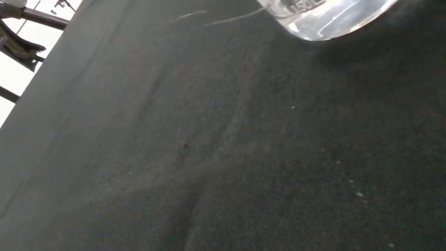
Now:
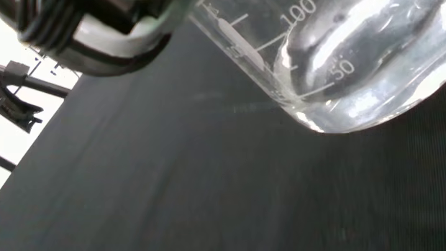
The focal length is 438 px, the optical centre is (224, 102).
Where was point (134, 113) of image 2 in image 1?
[128, 35]
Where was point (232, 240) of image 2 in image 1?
[206, 125]
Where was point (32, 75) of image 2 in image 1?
[30, 6]
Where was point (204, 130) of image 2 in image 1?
[188, 42]
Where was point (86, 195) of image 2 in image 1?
[86, 109]
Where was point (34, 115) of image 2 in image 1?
[37, 54]
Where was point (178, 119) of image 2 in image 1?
[166, 35]
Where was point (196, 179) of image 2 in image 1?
[179, 83]
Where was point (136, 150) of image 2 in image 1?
[129, 66]
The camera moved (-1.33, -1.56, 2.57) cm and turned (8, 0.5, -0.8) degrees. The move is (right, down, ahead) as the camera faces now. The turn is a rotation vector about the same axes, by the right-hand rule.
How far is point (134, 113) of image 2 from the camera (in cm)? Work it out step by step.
In image 1: (128, 35)
Lens distortion: small
Corrected for the turn = (128, 35) rotated by (-8, -0.5, 0.8) degrees = (126, 95)
Parallax in y = 95 − 113 = -18 px
Pixels from centre = 95 − 102 = -7 px
Depth = (focal length × move down − pixels from centre × move ahead) ÷ parallax = (438 × (-1.56) − (-7) × 2.57) ÷ (-18) = (-683.28 − (-17.99)) ÷ (-18) = -665.29 ÷ (-18) = 37.0 cm
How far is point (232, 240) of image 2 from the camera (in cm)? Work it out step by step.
In image 1: (206, 125)
Lens distortion: small
Corrected for the turn = (206, 125) rotated by (-8, -0.5, 0.8) degrees = (201, 187)
Parallax in y = 187 − 240 = -53 px
Pixels from centre = 187 − 102 = 85 px
Depth = (focal length × move down − pixels from centre × move ahead) ÷ parallax = (438 × (-1.56) − 85 × 2.57) ÷ (-53) = (-683.28 − 218.45) ÷ (-53) = -901.73 ÷ (-53) = 17.0 cm
